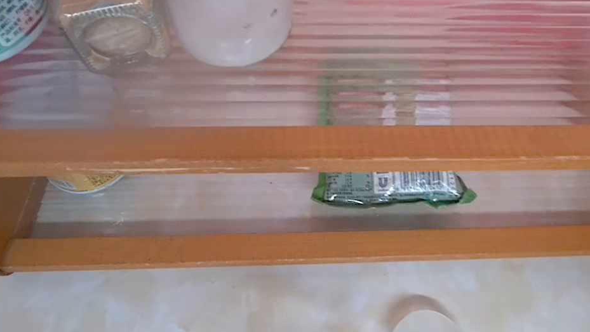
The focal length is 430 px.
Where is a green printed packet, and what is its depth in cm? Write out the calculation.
Pixel: (347, 189)
Endpoints: (314, 189), (469, 189)
Apparent span = 469 - 314 = 155 px
Real span: about 11.6 cm
Distance = focal length * real span / apparent span = 430 * 11.6 / 155 = 32.2 cm
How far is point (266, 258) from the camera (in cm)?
30.0
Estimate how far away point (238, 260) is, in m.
0.298
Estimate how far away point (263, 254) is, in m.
0.300
